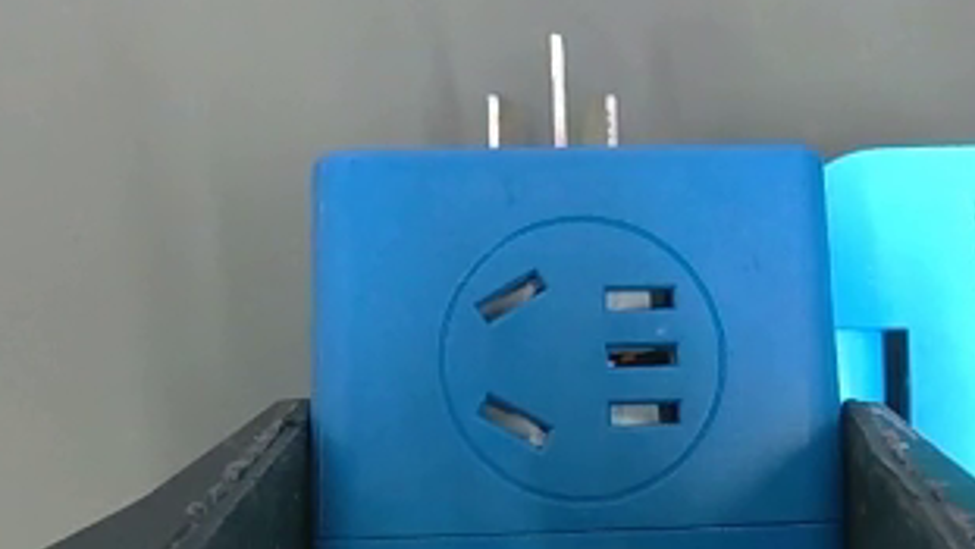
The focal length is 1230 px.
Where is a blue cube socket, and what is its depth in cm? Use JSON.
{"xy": [578, 393], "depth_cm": 13.2}
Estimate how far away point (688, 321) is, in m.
0.134
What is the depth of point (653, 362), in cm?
13.5
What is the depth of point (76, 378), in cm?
18.8
